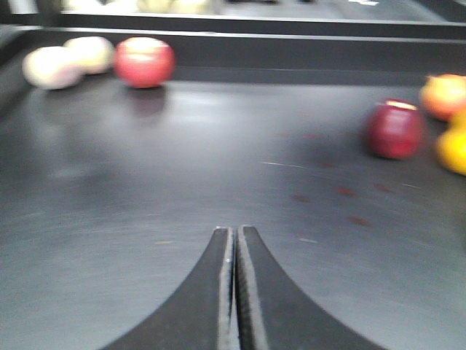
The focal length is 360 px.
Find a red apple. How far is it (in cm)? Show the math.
Position in the image: (144, 60)
Opposite edges: (144, 37), (144, 87)
Size in the image = 87 - 37 = 50 px
Physical size ≈ 9.8 cm
Distance from the camera = focal length * physical size / size in the image = 360 * 9.8 / 50 = 70.6 cm
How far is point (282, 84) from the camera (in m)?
0.771
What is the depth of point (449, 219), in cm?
45.7
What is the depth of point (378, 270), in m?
0.391
